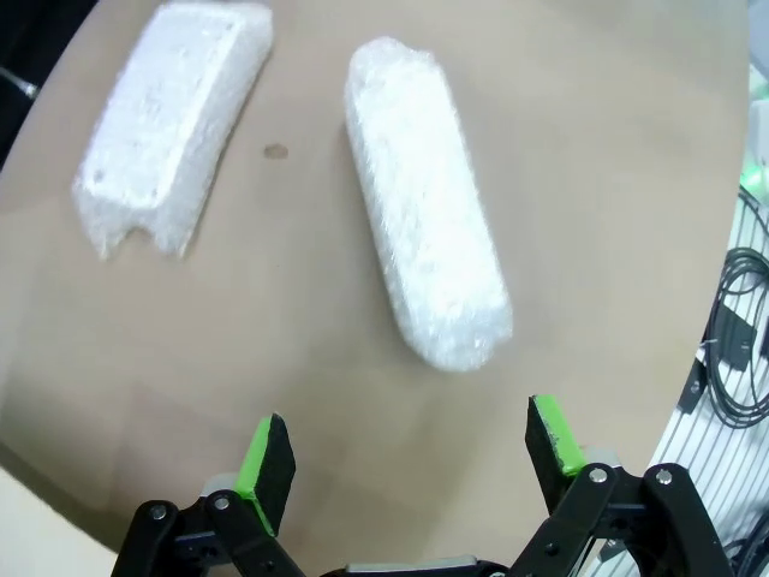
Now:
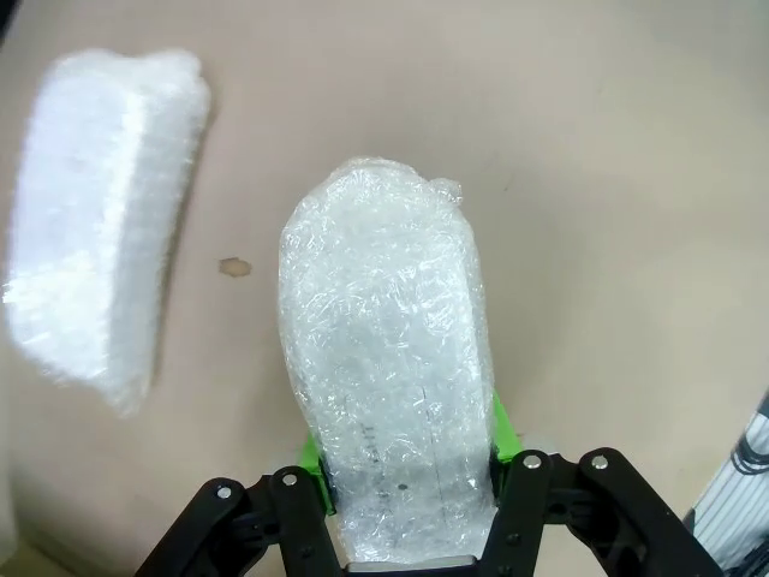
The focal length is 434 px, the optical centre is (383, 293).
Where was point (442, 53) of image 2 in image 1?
[427, 25]
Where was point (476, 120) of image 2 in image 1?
[450, 63]
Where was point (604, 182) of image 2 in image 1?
[541, 104]
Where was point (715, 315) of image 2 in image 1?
[649, 207]
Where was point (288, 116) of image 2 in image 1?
[325, 56]
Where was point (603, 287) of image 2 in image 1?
[551, 175]
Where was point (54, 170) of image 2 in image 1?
[161, 55]
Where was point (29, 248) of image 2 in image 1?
[123, 108]
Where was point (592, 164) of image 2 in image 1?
[531, 92]
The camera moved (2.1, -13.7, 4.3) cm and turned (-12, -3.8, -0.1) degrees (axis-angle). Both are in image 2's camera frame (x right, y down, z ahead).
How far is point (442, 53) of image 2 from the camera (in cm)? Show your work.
In image 1: (427, 25)
Lens distortion: too large to triangulate
Depth ≈ 18.5 cm
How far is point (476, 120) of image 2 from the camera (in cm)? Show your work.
In image 1: (450, 63)
Lens distortion: too large to triangulate
Depth ≈ 19.2 cm
